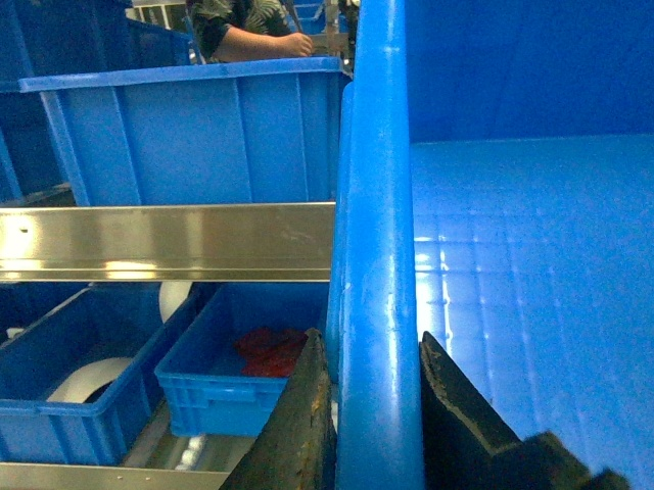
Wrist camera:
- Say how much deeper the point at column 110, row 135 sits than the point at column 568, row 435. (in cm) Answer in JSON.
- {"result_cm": 26.3}
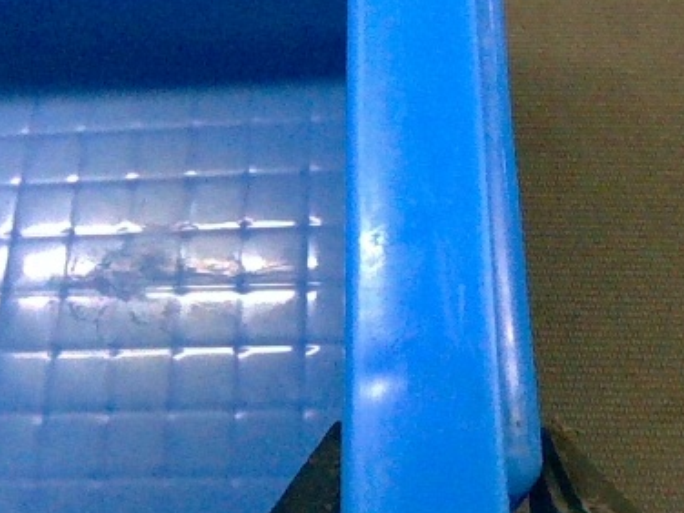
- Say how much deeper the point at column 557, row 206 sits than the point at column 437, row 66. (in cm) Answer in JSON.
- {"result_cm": 17.3}
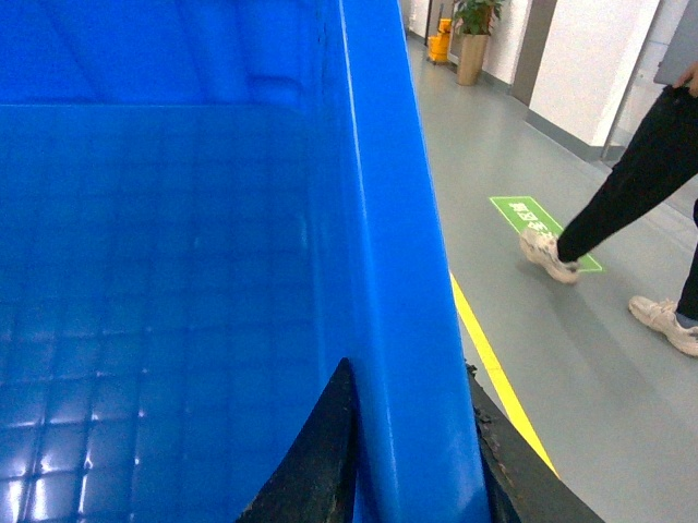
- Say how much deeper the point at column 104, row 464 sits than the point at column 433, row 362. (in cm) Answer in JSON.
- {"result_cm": 12.9}
